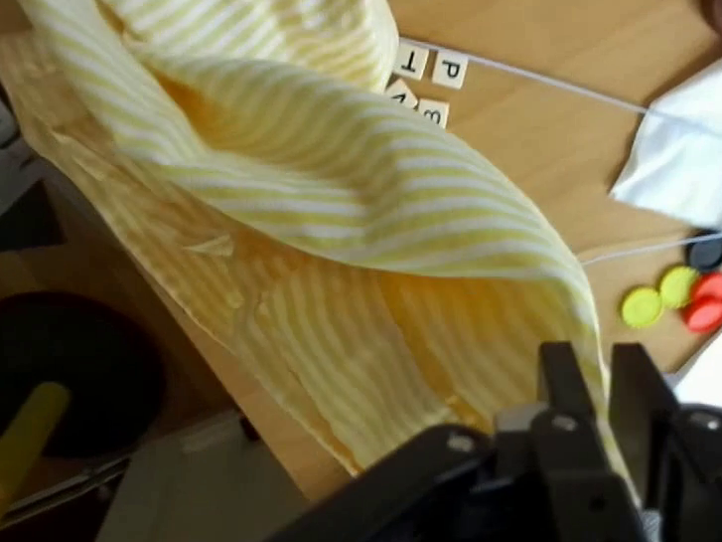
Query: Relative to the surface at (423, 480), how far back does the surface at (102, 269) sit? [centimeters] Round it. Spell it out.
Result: One hundred twenty-five centimetres.
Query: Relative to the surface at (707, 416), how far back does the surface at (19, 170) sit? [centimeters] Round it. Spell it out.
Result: Seventy-four centimetres.
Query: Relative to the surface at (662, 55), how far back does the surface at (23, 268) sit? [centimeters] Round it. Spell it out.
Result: Ninety-three centimetres.
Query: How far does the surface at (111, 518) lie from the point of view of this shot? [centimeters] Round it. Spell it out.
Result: One hundred thirty-two centimetres.
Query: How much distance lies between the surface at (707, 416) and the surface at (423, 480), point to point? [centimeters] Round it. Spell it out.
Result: Five centimetres.
